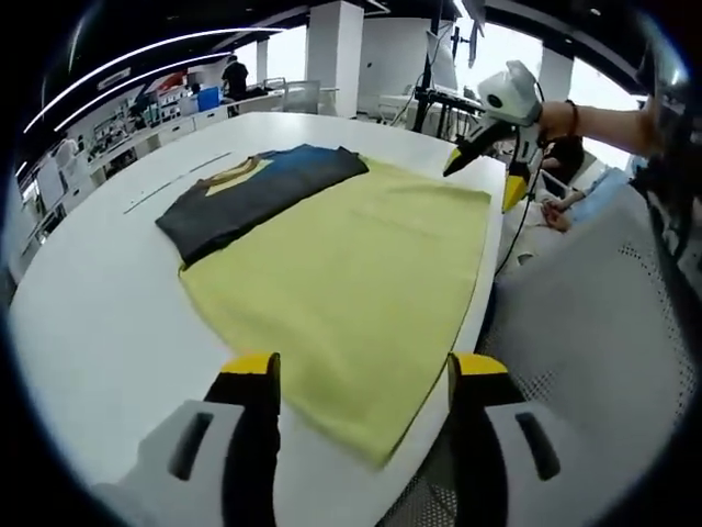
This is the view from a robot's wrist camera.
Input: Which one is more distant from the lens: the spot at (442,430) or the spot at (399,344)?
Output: the spot at (399,344)
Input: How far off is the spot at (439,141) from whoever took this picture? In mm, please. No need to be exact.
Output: ~583 mm
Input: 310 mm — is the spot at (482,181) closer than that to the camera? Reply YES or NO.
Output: NO
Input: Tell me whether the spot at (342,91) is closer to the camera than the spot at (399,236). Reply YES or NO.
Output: NO
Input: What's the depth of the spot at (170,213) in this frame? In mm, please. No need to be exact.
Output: ~257 mm
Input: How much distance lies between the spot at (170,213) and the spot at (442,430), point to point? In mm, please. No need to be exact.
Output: ~411 mm
